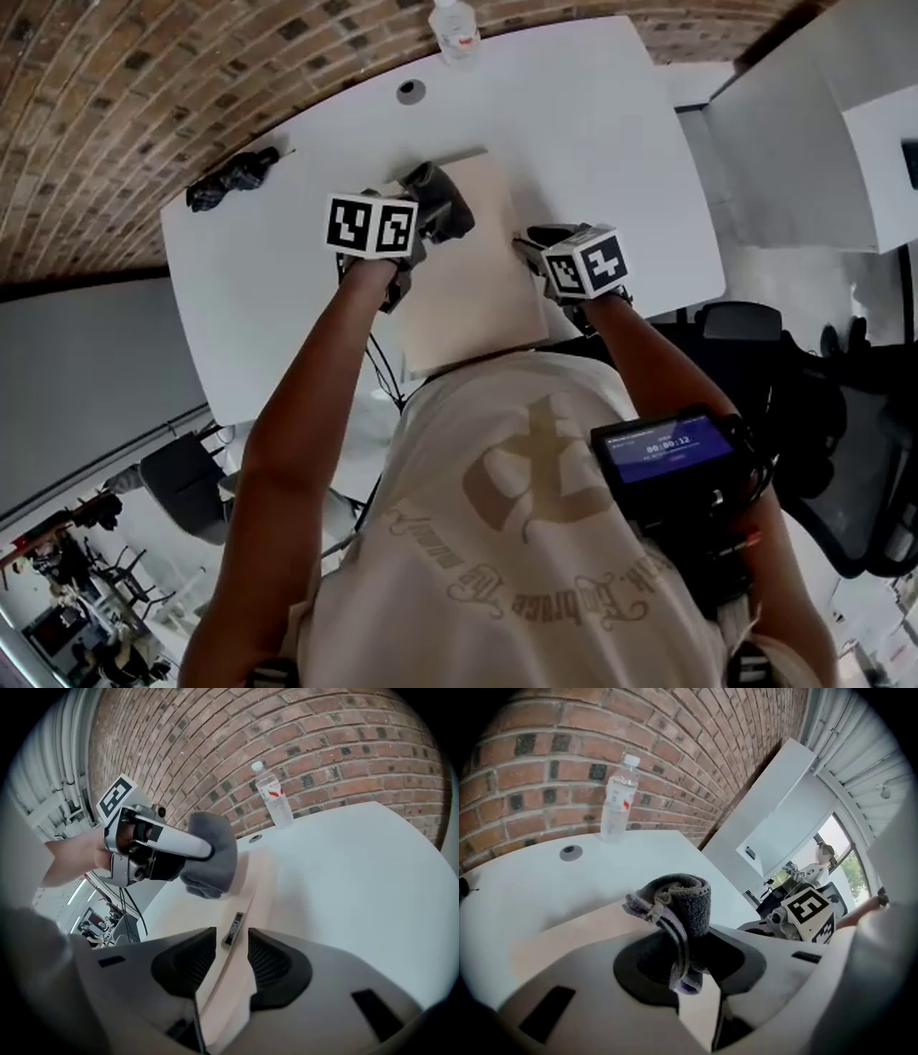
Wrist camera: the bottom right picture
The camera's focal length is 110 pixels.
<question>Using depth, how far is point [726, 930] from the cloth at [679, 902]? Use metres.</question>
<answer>Best guess: 0.055 metres.</answer>
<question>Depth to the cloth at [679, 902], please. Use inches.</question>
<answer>It's roughly 3.0 inches from the lens.</answer>
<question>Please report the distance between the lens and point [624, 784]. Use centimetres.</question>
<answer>About 17.1 centimetres from the camera.</answer>
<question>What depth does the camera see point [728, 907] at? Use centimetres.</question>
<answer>Around 35.5 centimetres.</answer>
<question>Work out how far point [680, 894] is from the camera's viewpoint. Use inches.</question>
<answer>Its depth is about 3.0 inches.</answer>
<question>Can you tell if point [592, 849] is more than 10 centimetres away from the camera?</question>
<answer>Yes.</answer>
